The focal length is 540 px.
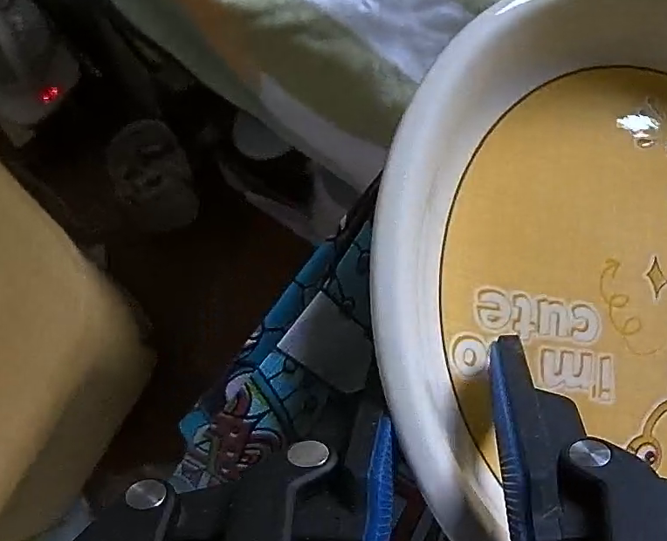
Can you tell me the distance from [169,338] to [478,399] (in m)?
0.814

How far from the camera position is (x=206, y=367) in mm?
863

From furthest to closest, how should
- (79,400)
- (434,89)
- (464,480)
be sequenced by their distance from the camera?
(79,400)
(434,89)
(464,480)

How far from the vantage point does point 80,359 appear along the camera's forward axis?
480 mm

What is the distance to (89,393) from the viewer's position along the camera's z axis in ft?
1.680

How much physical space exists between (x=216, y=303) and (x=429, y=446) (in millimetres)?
828

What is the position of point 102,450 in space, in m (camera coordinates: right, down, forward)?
(-0.325, 0.247, 0.663)

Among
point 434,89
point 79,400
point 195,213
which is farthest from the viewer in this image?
point 195,213

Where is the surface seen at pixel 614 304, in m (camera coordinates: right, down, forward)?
(0.075, 0.010, 0.131)

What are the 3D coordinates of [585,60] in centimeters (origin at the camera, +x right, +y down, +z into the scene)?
(7.7, -6.6, 14.6)

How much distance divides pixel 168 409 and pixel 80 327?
1.292ft

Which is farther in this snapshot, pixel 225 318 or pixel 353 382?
pixel 225 318

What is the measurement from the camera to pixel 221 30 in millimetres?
429

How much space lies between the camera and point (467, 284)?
12.7 cm

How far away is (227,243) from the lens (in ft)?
2.982

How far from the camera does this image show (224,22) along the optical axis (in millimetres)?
420

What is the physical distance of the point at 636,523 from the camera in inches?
2.29

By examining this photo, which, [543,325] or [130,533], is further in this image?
[543,325]

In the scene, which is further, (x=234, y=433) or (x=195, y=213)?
(x=195, y=213)

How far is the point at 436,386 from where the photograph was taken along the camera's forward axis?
0.104 metres

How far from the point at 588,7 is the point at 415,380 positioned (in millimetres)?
121

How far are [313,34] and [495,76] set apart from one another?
0.316 meters

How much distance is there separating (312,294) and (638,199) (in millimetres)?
99
